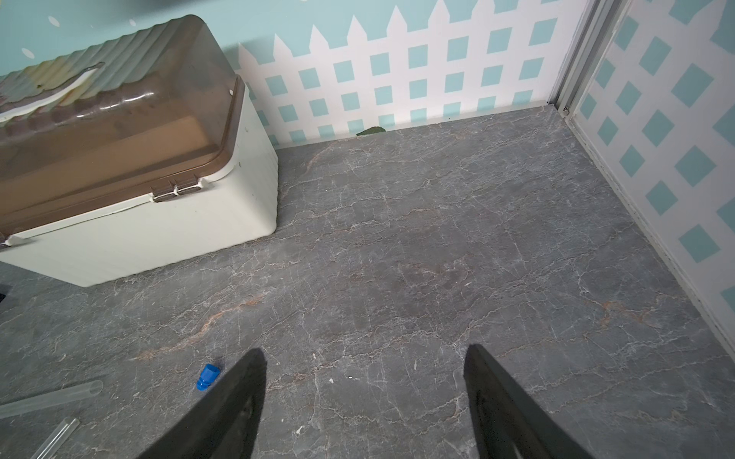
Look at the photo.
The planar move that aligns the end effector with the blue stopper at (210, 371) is 16.8 centimetres left and 17.6 centimetres down.
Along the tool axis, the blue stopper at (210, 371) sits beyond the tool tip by 12.1 centimetres.
